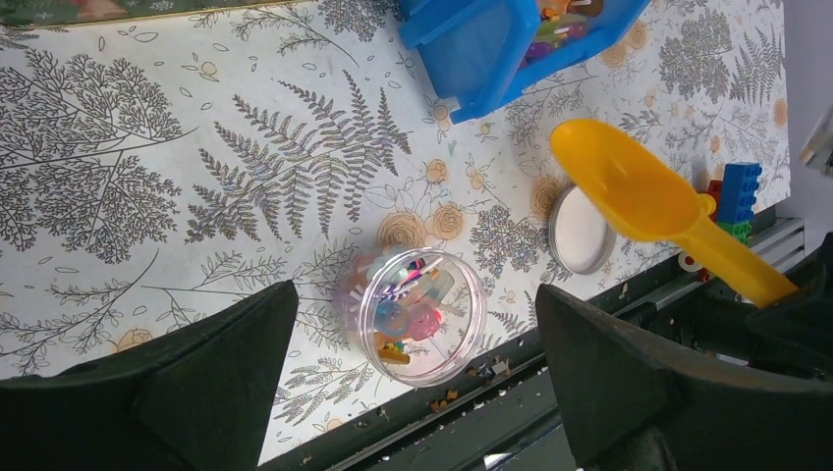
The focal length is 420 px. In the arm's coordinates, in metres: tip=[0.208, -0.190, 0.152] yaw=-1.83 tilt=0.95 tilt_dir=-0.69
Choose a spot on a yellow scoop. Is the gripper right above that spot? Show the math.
Yellow scoop: at (643, 196)
Where the gripper would land: (304, 260)
Offset right in the image ~ 0.233 m
Offset up in the image ~ 0.044 m
Image right, in the arm's axes = (cos(yaw), sin(yaw)) = (cos(-1.83), sin(-1.83)) = (-0.256, -0.967)
Image up, in the arm's axes = (-sin(yaw), cos(yaw)) = (0.967, -0.256)
Move = offset right * image right + offset up * image up = 0.233 * (-0.256, -0.967) + 0.044 * (0.967, -0.256) = (-0.017, -0.237) m
Target = tip + move = (0.208, -0.190) + (-0.017, -0.237) = (0.191, -0.427) m
Length of the move = sqrt((-0.017)**2 + (-0.237)**2) = 0.238 m
Lined up (within 0.02 m)? 0.238 >= 0.02, so no
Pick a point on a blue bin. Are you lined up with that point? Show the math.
Blue bin: at (470, 34)
Where the gripper would land: (304, 260)
Offset right in the image ~ 0.078 m
Offset up in the image ~ 0.135 m
Image right, in the arm's axes = (cos(yaw), sin(yaw)) = (cos(-1.83), sin(-1.83)) = (-0.256, -0.967)
Image up, in the arm's axes = (-sin(yaw), cos(yaw)) = (0.967, -0.256)
Move = offset right * image right + offset up * image up = 0.078 * (-0.256, -0.967) + 0.135 * (0.967, -0.256) = (0.111, -0.110) m
Target = tip + move = (0.208, -0.190) + (0.111, -0.110) = (0.319, -0.300) m
Length of the move = sqrt(0.111**2 + (-0.110)**2) = 0.156 m
Lined up (within 0.02 m)? 0.156 >= 0.02, so no
